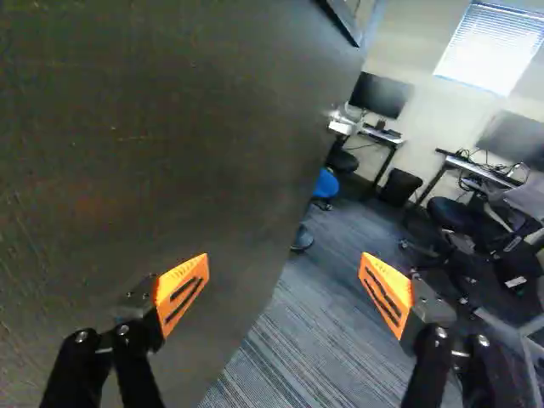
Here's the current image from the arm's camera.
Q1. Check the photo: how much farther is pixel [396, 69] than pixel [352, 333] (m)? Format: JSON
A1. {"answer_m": 1.19}

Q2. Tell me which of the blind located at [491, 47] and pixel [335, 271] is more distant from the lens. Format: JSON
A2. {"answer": "blind located at [491, 47]"}

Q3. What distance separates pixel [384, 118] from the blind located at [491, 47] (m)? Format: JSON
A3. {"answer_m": 1.06}

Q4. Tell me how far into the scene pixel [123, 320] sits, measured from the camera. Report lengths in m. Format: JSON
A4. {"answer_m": 0.11}

